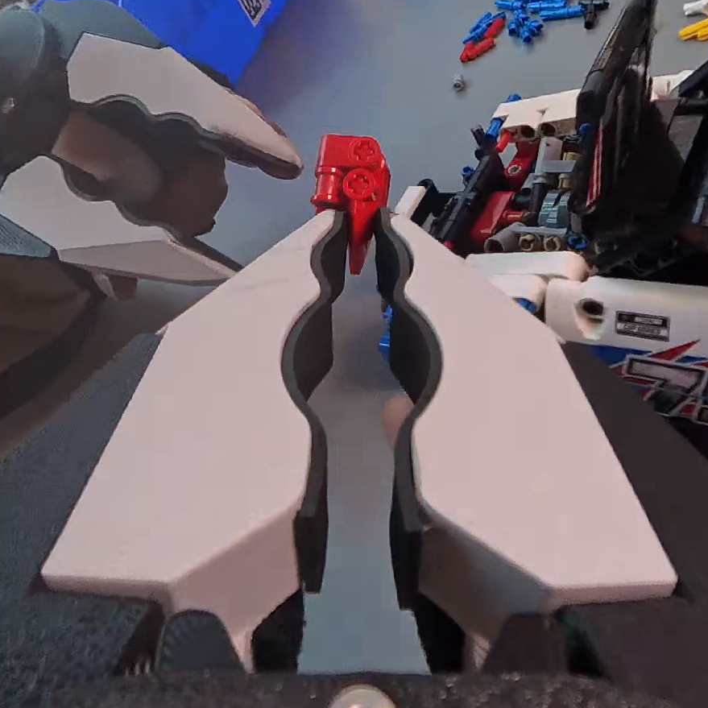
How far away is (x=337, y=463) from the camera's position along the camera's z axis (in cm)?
23.2

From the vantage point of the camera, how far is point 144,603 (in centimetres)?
6.6

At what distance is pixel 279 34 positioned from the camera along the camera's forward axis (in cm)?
50.3

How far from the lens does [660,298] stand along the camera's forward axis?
5.79 inches

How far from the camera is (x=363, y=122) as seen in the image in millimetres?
357

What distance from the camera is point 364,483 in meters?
0.221

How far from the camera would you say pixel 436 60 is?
0.358m

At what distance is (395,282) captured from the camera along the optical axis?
0.406 feet

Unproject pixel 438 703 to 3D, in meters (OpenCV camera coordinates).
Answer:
(0.007, 0.027, 0.055)

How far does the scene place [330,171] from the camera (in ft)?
0.475
